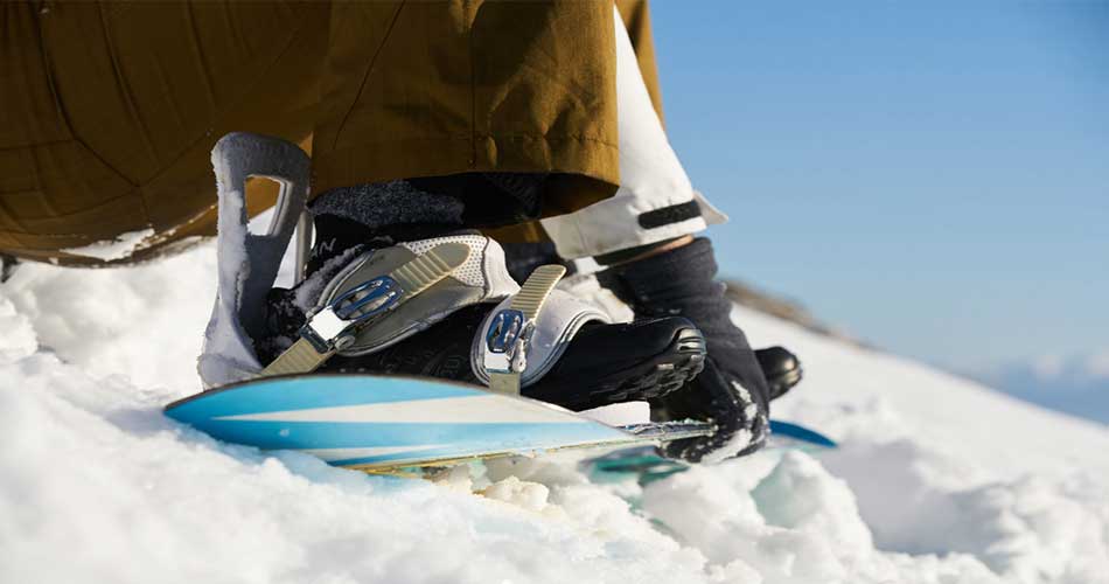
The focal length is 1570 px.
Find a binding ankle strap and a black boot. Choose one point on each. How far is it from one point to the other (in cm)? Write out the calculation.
Binding ankle strap: pixel (364, 308), depth ≈ 104.7 cm
Black boot: pixel (454, 335), depth ≈ 107.2 cm
Gap in the image plane ≈ 6.1 cm
Depth gap = 107.2 − 104.7 = 2.5 cm
Straight-line distance = √(gap in the image plane² + depth gap²) = √(6.1² + 2.5²) = 6.6 cm
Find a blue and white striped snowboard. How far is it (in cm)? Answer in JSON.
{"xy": [399, 421], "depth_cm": 98.9}
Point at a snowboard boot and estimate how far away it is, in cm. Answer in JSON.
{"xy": [469, 324], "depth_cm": 107.7}
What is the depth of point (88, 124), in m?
1.304
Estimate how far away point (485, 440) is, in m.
1.011
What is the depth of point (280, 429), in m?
0.973
